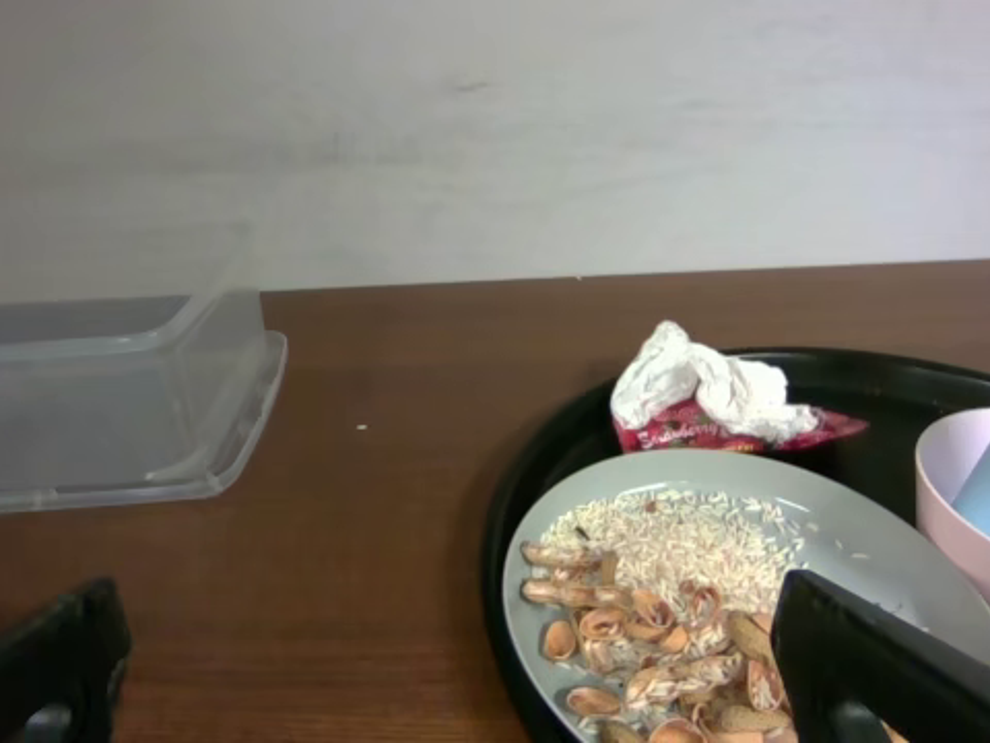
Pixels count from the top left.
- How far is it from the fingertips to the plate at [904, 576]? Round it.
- 11 inches
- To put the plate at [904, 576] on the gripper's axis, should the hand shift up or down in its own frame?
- down
